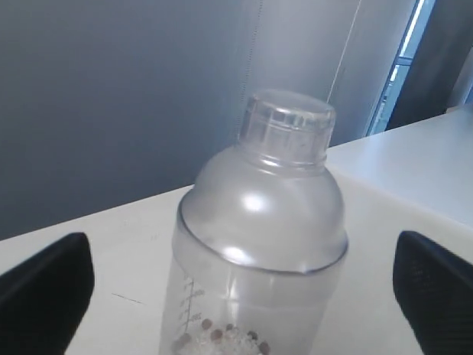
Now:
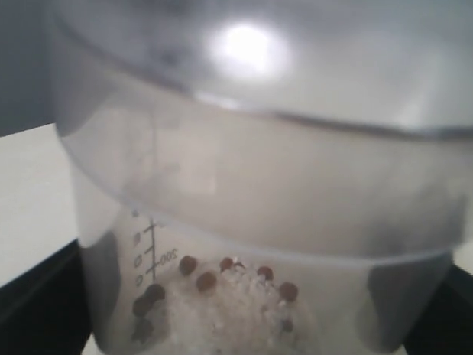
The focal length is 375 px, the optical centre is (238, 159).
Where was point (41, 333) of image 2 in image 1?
on the gripper
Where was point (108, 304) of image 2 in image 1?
on the gripper
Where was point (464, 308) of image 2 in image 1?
on the gripper
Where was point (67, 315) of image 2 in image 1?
on the gripper
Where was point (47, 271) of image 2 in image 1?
on the gripper
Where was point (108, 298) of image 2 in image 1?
on the gripper
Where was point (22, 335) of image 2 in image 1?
on the gripper
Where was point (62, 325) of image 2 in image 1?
on the gripper
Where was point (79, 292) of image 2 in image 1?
on the gripper
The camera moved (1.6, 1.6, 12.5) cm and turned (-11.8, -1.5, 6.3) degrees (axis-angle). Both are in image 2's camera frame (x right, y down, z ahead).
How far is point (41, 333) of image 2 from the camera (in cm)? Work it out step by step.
Match in image 1: it moves with the camera, so can't triangulate
Estimated depth ≈ 7.6 cm
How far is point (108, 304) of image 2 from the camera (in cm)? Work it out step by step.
Match in image 1: it moves with the camera, so can't triangulate
Estimated depth ≈ 11.1 cm
